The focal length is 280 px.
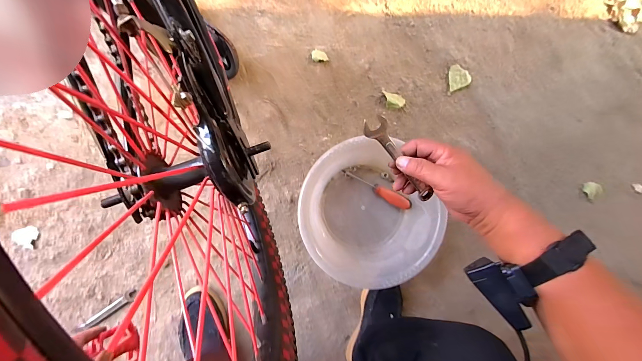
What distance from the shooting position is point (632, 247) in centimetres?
85.7

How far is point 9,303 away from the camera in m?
0.074

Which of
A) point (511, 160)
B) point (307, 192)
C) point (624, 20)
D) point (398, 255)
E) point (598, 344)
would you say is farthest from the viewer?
point (624, 20)

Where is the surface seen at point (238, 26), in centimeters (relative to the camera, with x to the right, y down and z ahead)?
(-20.9, -38.8, 69.5)

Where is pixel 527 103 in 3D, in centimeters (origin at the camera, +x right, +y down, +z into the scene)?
(61.5, -23.0, 82.4)

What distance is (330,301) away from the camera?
0.728 meters

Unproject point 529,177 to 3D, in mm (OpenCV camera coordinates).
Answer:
(596, -7, 789)

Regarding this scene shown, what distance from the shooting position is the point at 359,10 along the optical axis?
749 millimetres

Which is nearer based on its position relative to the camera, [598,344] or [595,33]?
[598,344]

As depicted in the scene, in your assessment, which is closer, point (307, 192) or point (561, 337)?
point (561, 337)

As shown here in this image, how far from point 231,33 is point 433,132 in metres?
0.601

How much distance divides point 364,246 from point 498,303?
1.533 ft

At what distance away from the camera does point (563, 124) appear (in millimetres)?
829

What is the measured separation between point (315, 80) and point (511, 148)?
0.597 metres

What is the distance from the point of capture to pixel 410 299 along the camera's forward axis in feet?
2.449

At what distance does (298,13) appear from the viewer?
2.382ft

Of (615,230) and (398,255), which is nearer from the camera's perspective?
(398,255)

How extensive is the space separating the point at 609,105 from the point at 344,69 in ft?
2.572

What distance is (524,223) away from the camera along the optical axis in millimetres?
280

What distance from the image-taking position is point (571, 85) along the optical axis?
0.822 meters

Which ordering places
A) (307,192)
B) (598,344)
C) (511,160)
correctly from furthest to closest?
(511,160)
(307,192)
(598,344)

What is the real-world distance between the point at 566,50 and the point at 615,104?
0.209 meters

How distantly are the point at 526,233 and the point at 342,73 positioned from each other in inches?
23.48
